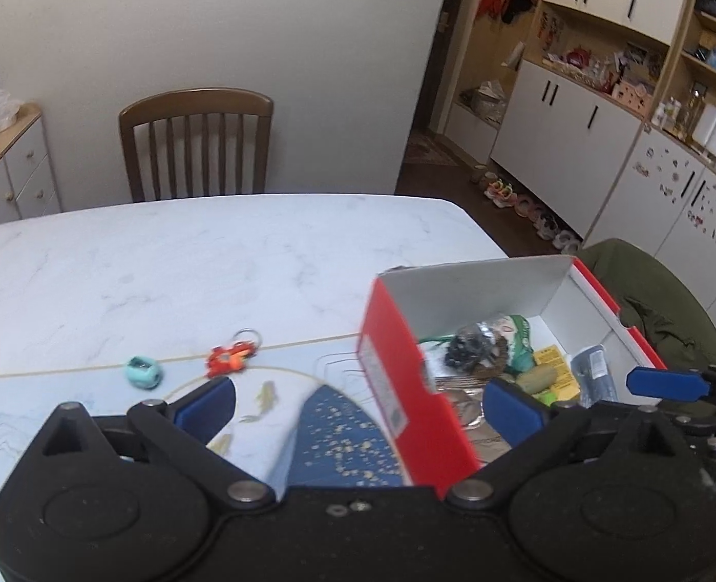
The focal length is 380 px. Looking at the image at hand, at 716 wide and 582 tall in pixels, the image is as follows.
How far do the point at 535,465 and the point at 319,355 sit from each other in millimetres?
338

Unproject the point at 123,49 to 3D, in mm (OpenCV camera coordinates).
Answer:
(-678, -692, 778)

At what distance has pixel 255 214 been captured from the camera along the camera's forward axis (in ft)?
1.798

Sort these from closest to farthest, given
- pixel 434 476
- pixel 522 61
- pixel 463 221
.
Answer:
pixel 434 476, pixel 463 221, pixel 522 61

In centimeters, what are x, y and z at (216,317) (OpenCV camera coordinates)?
(-15.5, 3.0, 40.0)

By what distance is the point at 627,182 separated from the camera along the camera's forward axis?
1.570 metres

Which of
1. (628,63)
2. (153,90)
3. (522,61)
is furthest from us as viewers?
(522,61)

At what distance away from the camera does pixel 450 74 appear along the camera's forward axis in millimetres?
2697

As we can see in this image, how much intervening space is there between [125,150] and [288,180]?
60.2 centimetres

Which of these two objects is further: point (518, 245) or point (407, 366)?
point (518, 245)

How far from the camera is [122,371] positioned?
1.072 feet

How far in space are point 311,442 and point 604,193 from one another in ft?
6.845

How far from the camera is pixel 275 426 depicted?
324 millimetres

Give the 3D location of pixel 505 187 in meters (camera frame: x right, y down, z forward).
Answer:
(0.980, -0.689, 2.351)

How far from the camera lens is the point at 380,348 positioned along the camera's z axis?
0.335 m

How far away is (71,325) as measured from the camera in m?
0.347

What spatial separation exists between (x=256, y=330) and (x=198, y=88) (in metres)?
0.853

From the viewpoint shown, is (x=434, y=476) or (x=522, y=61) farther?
(x=522, y=61)

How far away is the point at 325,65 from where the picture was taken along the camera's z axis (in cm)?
106.5

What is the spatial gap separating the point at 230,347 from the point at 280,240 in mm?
197

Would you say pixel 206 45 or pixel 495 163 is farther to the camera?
pixel 495 163

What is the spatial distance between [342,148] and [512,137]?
1576mm

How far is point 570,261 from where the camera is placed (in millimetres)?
427
